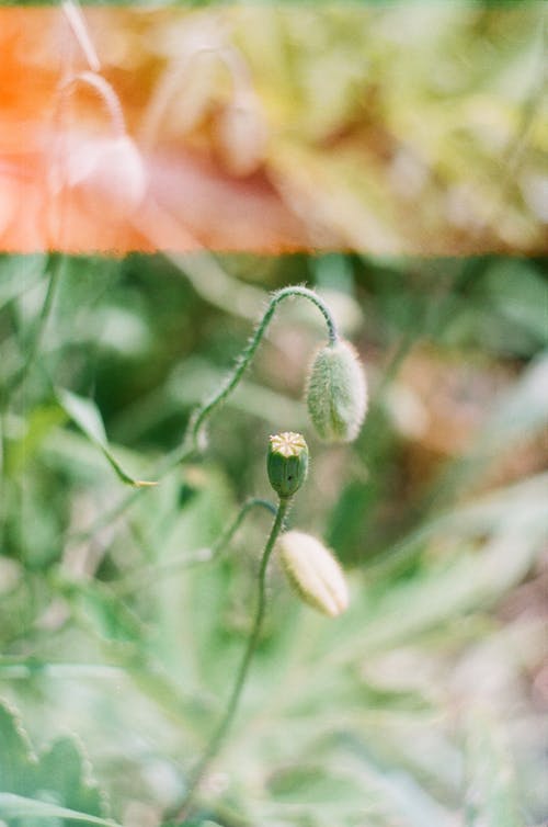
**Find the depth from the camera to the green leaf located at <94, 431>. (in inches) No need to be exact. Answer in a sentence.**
It's roughly 11 in from the lens.

